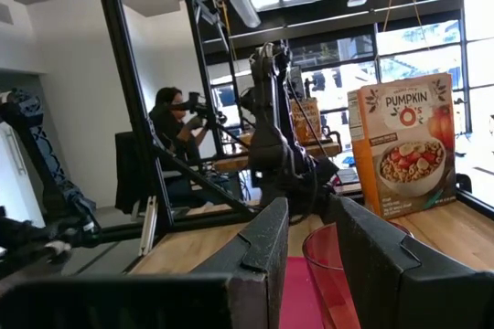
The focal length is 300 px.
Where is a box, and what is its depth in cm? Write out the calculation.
Pixel: (400, 110)
Opposite edges: (397, 81), (416, 210)
Apparent span = √((416 - 397)² + (210 - 81)²) = 130 px
Physical span ≈ 28.0 cm
Depth = focal length · physical span / apparent span = 300 · 28.0 / 130 = 64.6 cm
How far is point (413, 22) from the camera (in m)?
4.13
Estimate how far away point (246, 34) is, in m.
3.96
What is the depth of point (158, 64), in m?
3.67
